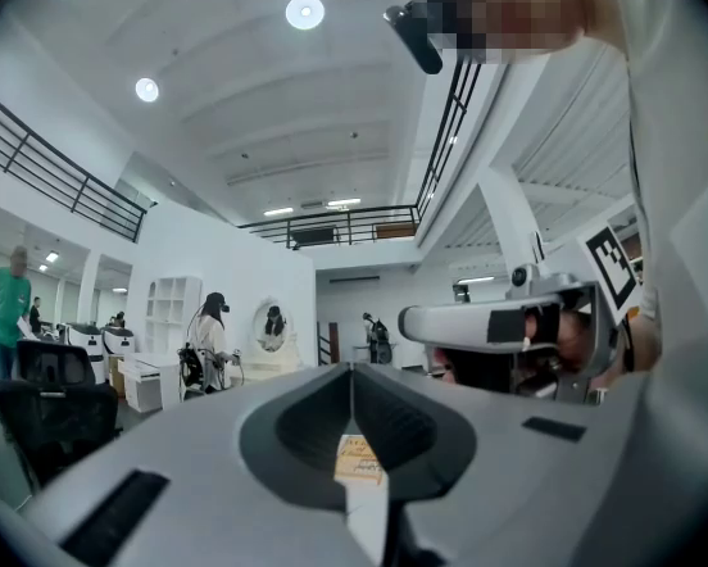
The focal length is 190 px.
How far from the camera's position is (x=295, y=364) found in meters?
1.865

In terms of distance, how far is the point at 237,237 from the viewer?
231.4cm

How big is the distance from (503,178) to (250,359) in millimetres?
3023

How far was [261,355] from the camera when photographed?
192.6 cm

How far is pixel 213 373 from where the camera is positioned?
1.237m

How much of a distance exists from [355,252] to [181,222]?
9.720ft

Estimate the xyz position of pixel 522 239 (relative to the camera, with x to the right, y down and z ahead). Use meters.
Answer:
(1.252, -0.308, 1.142)

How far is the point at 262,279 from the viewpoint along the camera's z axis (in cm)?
222.7

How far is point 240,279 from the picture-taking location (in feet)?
7.171

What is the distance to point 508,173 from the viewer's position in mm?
1286

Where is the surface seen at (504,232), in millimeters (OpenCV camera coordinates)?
(1176, -378, 1252)

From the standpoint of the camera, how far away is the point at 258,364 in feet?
6.177

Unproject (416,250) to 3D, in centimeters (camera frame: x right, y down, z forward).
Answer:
(118.7, -61.6, 354.9)

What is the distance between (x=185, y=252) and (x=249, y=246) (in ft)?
3.192

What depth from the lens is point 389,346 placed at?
3798mm
